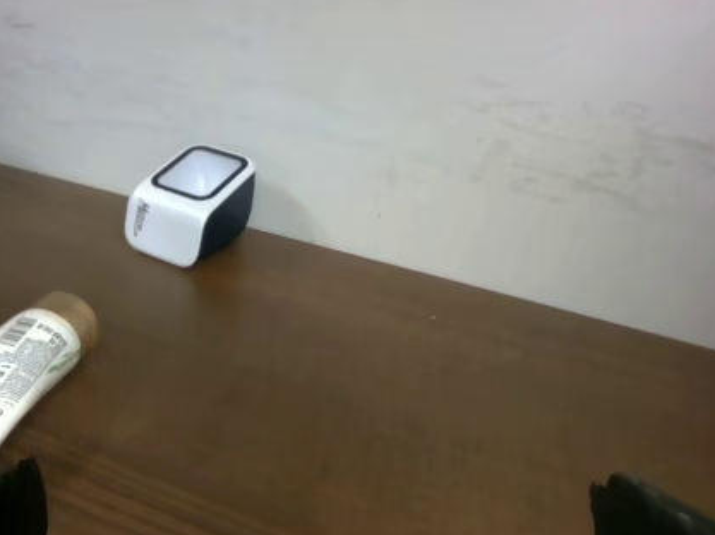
1. The white barcode scanner less wide than 270 mm? (yes/no)
Yes.
